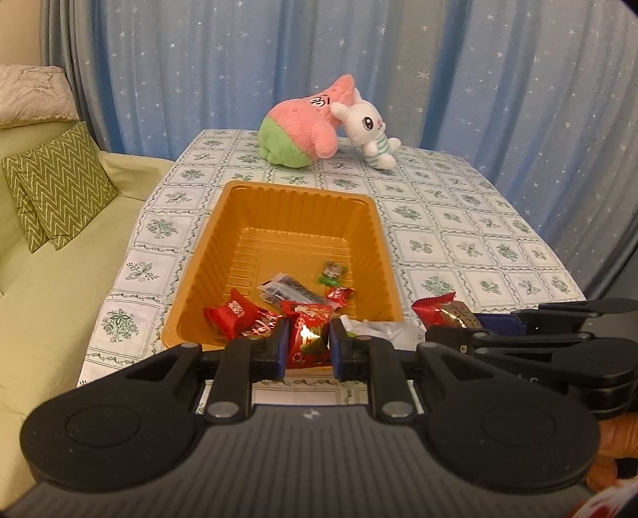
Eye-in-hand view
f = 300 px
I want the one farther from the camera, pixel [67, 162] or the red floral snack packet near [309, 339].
pixel [67, 162]
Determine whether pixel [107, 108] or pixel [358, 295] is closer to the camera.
pixel [358, 295]
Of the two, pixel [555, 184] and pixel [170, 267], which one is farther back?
pixel [555, 184]
